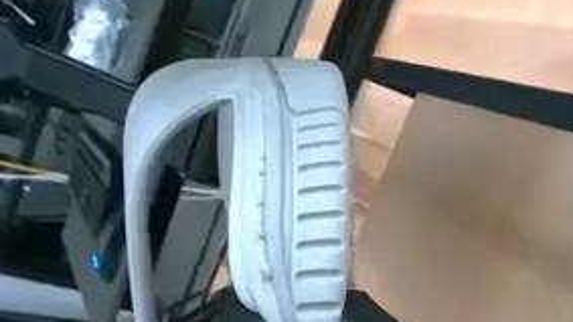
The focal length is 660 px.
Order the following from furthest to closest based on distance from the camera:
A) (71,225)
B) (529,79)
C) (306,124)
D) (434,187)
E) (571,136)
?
1. (71,225)
2. (529,79)
3. (434,187)
4. (571,136)
5. (306,124)

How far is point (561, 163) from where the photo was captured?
0.242 meters

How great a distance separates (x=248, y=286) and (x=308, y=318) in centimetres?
1.0

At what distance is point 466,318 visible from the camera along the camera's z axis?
0.855ft

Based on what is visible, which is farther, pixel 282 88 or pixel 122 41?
pixel 122 41

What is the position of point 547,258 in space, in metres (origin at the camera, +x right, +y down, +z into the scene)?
(0.092, 0.035, 0.237)

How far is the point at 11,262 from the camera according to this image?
361.3cm

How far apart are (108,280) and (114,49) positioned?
15.85 inches

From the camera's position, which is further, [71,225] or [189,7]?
[71,225]

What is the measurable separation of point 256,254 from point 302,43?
2.505 ft

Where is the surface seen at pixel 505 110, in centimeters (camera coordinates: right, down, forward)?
(7.8, -1.8, 24.2)

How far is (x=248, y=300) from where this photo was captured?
9.7 cm

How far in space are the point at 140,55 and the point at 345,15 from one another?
0.415 meters

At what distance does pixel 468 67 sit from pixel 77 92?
385 mm

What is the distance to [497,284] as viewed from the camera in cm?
25.3

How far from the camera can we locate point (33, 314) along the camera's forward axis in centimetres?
346.0

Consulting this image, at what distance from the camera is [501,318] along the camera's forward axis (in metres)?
0.246

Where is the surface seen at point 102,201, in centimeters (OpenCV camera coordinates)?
(-32.9, 7.2, 114.7)

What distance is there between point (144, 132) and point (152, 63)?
928 mm

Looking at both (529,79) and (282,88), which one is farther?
(529,79)

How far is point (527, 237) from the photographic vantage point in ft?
0.810

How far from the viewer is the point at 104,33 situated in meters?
1.223

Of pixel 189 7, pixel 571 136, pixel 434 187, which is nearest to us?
pixel 571 136
